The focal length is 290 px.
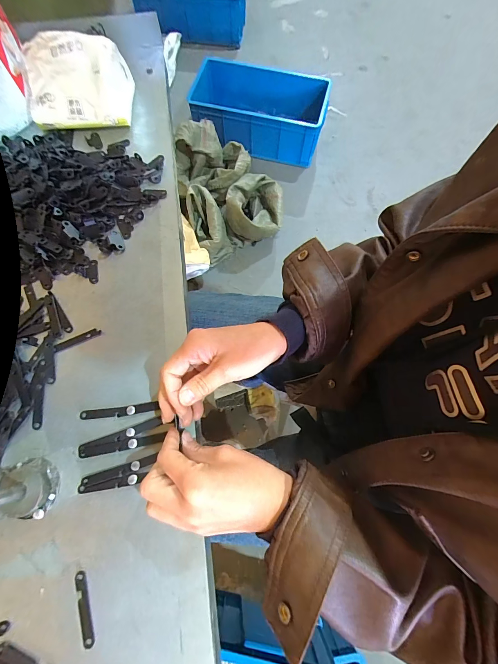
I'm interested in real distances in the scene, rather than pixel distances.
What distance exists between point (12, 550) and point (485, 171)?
469 mm

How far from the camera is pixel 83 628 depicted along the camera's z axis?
23.5 centimetres

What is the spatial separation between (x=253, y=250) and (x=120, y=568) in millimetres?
1158

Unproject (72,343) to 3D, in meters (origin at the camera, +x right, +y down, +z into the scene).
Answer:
(-0.184, 0.012, 0.304)

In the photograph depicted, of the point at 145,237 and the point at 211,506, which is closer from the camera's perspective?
the point at 211,506

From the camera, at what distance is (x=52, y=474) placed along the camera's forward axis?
0.27 metres

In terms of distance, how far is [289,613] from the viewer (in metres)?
0.19

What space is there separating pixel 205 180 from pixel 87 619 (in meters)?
1.29

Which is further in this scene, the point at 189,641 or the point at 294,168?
the point at 294,168

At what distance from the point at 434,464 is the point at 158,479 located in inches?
7.75

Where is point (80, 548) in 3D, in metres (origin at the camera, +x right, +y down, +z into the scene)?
(-0.145, 0.186, 0.251)

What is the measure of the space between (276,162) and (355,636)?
1564mm

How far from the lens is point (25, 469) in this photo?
0.856 ft

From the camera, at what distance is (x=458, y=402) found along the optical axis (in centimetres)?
20.2

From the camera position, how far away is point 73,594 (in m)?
0.24

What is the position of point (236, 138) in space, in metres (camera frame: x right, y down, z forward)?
(-0.054, -0.862, 1.297)

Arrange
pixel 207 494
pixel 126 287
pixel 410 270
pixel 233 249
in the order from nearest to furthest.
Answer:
1. pixel 207 494
2. pixel 410 270
3. pixel 126 287
4. pixel 233 249

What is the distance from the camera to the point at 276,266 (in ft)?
4.02

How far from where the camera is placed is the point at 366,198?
137.9 cm

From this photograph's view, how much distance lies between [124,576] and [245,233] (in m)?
1.10

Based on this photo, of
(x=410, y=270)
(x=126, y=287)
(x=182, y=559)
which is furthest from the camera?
(x=126, y=287)

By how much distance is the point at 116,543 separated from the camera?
0.825ft
